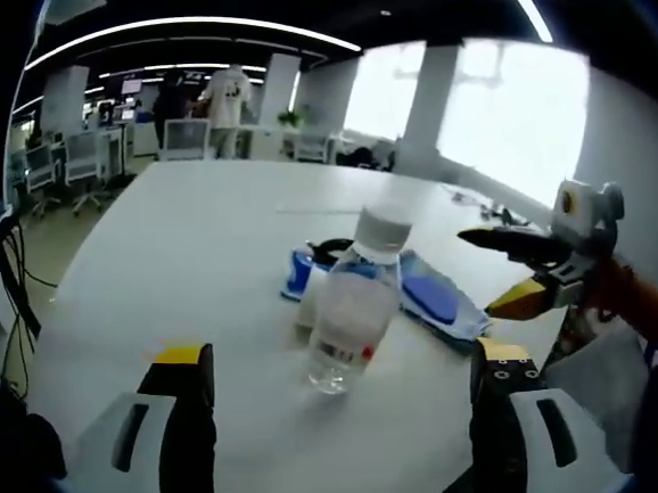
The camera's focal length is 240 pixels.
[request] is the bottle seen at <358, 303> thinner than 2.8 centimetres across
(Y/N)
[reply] N.
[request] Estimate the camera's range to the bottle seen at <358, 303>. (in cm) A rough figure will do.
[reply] 15
